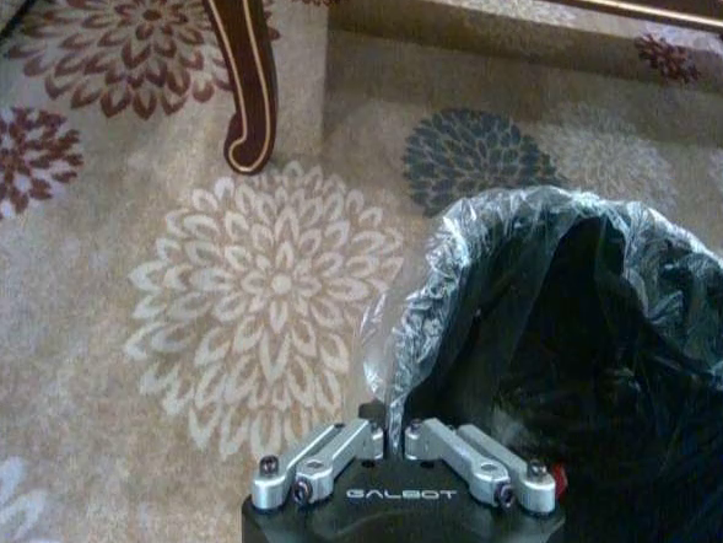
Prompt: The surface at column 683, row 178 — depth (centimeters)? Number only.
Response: 92.3

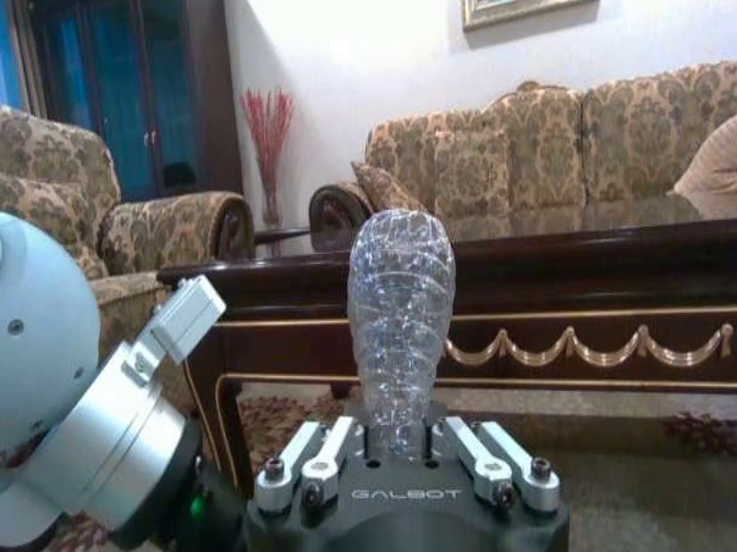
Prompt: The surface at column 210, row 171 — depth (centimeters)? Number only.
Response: 285.5

